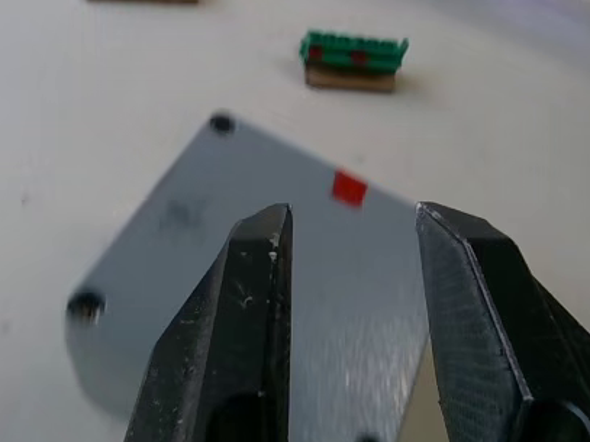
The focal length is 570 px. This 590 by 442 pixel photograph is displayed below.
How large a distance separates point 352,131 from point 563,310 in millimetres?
180

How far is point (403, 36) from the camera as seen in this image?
0.287 meters

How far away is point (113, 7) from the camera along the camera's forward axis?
246 millimetres

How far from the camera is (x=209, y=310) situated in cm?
7.0

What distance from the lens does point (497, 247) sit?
7.6 cm

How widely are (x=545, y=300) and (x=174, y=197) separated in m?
0.099

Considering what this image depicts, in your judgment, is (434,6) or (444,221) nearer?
(444,221)

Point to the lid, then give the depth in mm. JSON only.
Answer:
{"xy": [170, 219], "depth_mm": 142}

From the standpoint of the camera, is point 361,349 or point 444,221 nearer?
point 444,221

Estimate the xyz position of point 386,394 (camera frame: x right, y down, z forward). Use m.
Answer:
(0.020, 0.038, 0.127)

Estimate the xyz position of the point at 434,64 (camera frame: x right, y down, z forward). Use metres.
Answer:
(0.070, -0.079, 0.281)

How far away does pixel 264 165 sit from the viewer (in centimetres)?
15.7

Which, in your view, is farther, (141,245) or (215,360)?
(141,245)

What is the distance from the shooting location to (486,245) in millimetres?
76

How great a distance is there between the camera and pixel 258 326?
2.60 inches

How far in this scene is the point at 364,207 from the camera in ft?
0.510

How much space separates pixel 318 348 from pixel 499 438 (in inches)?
2.68
